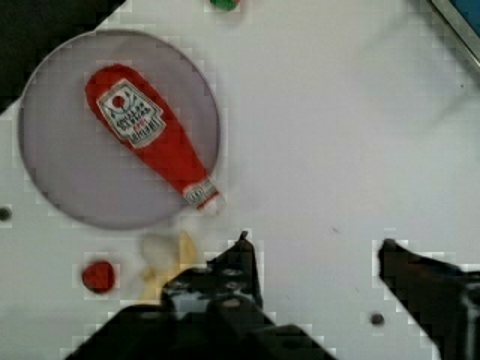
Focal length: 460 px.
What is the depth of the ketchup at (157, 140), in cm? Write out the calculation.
True size ≈ 6.2 cm
Edge pixels: (141, 158), (178, 120)
Size in the image = √((178 - 141)² + (158 - 120)²) = 53 px
Depth = focal length · true size / size in the image = 460 · 6.2 / 53 = 53.8 cm
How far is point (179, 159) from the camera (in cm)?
53.6
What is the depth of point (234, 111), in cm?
58.6
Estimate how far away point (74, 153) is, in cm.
57.1
